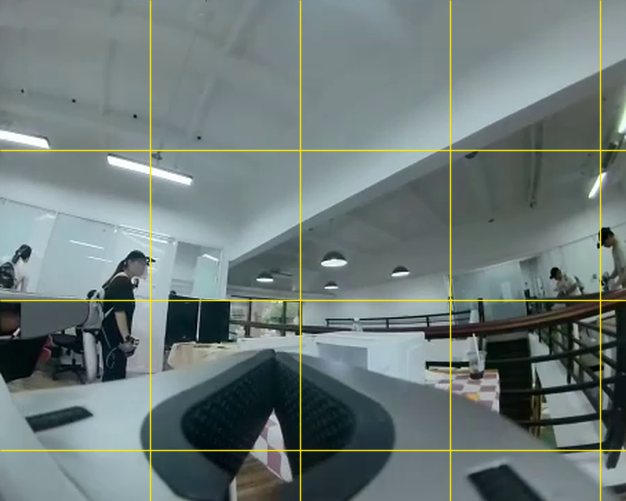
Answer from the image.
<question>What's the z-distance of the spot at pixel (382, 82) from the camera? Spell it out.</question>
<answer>six feet</answer>
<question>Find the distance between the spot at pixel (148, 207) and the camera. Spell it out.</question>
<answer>nine feet</answer>
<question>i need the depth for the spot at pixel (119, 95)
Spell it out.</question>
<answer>five feet</answer>
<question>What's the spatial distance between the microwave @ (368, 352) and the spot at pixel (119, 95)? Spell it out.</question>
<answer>twelve feet</answer>
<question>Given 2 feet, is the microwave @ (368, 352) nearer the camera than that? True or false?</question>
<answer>false</answer>
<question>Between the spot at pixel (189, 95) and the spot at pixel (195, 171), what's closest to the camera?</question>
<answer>the spot at pixel (189, 95)</answer>
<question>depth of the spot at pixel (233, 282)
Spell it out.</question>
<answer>eighteen feet</answer>
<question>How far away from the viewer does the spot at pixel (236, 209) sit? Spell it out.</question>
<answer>thirteen feet</answer>
